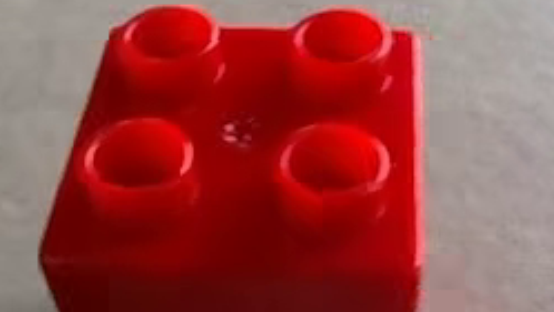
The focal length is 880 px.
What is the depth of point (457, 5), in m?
0.144
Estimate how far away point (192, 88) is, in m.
0.080
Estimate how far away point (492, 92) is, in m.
0.131
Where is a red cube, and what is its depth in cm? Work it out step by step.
Position in the image: (245, 257)
Opposite edges: (43, 241), (421, 247)
Size in pixels = √((421 - 43)² + (247 - 241)²) = 378 px
Actual size ≈ 3.2 cm
Distance from the camera = focal length · actual size / size in pixels = 880 · 3.2 / 378 = 7.4 cm
